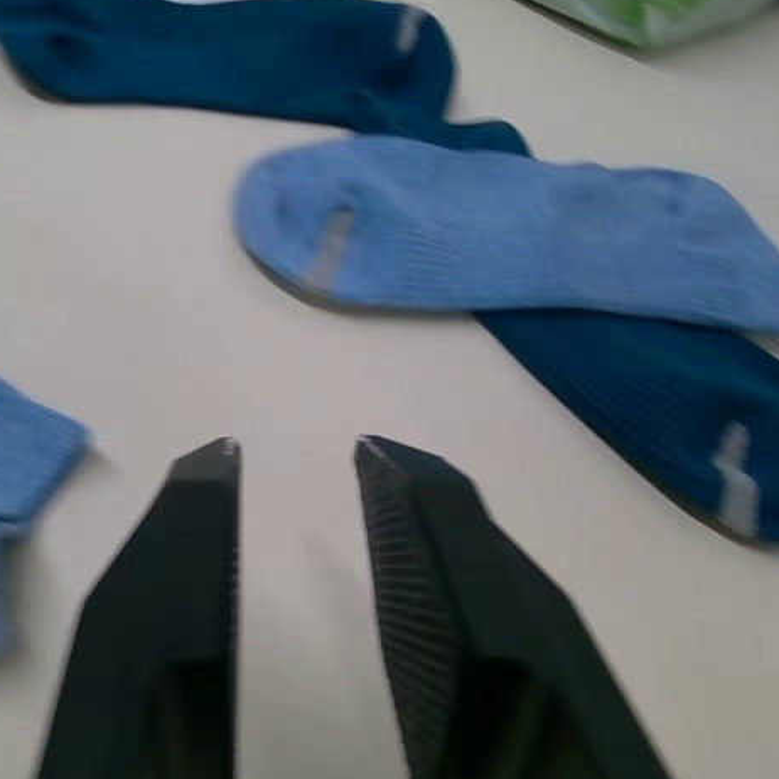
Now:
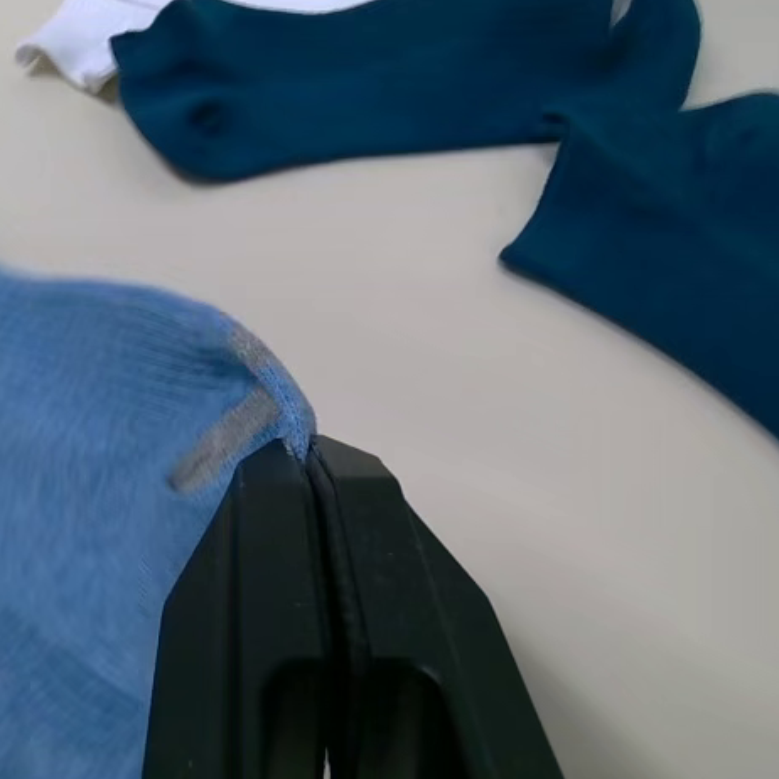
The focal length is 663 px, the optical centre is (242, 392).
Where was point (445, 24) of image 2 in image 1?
[274, 27]
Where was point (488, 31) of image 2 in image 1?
[306, 38]
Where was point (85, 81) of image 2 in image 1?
out of view
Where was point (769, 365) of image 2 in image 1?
[480, 280]
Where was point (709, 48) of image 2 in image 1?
[462, 94]
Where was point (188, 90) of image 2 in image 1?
[50, 26]
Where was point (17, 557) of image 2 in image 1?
out of view
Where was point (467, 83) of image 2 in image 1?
[286, 72]
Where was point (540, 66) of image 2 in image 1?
[342, 71]
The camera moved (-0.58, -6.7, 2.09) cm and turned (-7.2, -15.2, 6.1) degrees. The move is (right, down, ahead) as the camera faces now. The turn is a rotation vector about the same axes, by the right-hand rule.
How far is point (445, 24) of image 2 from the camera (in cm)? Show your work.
Same point in image 1: (274, 27)
Lens distortion: too large to triangulate
Depth by eye ≈ 23.2 cm
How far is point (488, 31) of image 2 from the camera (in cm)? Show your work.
Same point in image 1: (306, 38)
Lens distortion: too large to triangulate
Depth by eye ≈ 22.6 cm
